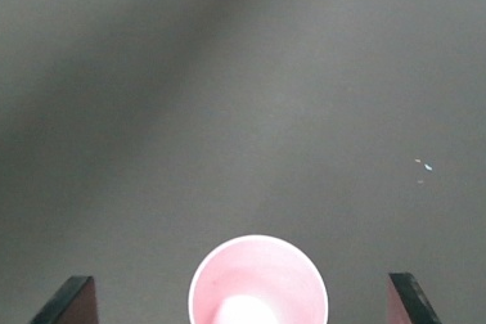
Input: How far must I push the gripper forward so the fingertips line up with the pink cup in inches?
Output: It's 6.9 inches.
